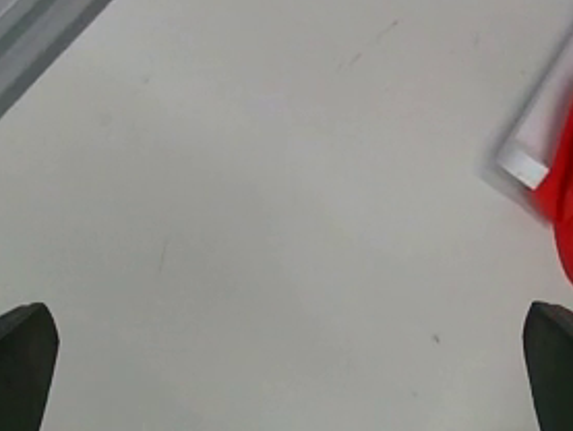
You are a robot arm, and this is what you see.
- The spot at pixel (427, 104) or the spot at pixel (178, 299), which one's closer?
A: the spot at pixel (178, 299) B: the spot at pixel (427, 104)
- A
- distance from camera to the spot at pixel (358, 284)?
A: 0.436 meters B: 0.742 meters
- A
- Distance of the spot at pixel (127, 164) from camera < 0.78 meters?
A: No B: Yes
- B
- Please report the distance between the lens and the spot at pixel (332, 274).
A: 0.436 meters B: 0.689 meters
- A
